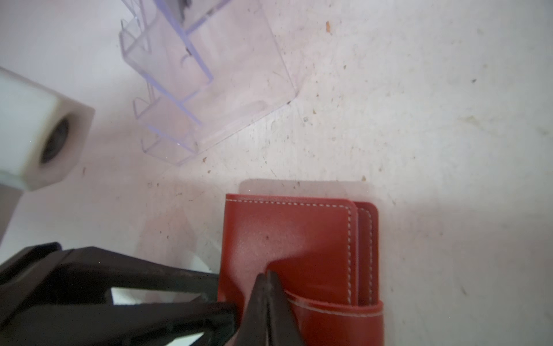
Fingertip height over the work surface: 1.8 cm.
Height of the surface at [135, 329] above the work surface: 5.6 cm.
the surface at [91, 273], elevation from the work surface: 5.1 cm.
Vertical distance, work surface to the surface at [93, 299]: 4.7 cm.
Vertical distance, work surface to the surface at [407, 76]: 0.0 cm.
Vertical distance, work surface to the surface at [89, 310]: 6.3 cm.
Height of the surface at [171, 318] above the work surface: 4.4 cm.
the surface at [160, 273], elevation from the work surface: 3.0 cm.
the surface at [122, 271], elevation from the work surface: 4.3 cm.
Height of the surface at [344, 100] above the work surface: 0.0 cm.
